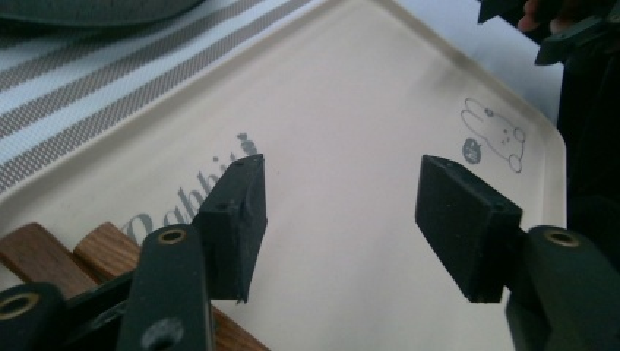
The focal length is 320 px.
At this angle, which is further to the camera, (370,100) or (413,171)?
(370,100)

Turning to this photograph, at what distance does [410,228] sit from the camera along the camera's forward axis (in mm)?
202

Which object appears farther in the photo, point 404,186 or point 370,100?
point 370,100

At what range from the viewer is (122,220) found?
0.463 feet

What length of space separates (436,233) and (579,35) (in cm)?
23.5

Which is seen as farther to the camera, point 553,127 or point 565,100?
point 565,100

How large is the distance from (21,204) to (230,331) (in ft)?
0.322

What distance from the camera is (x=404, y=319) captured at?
169 mm

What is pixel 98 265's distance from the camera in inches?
4.79

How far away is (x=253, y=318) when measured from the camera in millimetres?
142

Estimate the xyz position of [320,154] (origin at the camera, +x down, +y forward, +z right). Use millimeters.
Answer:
(-14, 205, 7)

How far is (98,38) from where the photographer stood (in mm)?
189

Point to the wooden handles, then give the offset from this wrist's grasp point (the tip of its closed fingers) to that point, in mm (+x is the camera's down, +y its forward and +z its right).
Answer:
(53, 253), offset (27, 6, -106)

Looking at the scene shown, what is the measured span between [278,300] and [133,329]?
10.9 centimetres

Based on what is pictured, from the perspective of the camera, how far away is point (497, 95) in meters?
0.331

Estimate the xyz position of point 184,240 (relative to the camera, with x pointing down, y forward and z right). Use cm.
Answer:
(1.4, 6.7, -2.7)

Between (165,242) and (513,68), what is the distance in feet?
1.496

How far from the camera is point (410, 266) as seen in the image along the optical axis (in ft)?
0.613
